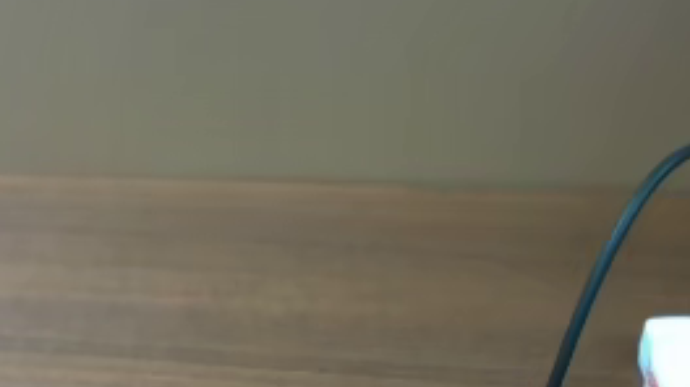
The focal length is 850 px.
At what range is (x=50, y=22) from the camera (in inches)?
24.04

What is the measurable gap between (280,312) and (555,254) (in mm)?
183

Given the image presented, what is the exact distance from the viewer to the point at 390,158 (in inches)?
25.17

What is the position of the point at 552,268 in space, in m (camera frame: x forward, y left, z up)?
(0.524, -0.127, -0.046)

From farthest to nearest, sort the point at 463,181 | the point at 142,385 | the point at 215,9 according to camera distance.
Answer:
the point at 463,181
the point at 215,9
the point at 142,385

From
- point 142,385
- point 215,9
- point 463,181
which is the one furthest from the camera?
point 463,181

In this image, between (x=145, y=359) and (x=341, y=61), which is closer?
(x=145, y=359)

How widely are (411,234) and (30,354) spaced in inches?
9.98

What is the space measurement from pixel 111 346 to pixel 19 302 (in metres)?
0.08

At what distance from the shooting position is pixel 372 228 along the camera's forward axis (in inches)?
22.56

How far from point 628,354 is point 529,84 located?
0.760ft

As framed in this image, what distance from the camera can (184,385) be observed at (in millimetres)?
417

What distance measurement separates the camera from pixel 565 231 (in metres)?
0.57

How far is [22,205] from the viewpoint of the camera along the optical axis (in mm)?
608

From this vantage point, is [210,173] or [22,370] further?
[210,173]

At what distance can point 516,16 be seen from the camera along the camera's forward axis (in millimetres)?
591

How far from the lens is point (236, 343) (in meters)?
0.45

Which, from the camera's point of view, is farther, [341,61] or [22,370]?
[341,61]

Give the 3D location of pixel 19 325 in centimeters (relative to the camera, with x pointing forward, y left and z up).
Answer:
(46.4, 18.2, -7.4)

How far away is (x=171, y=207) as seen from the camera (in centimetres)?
60.3

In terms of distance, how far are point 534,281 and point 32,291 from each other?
0.985ft

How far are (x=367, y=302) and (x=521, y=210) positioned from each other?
16.4cm

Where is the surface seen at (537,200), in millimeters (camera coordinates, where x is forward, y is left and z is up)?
(617, -137, -5)
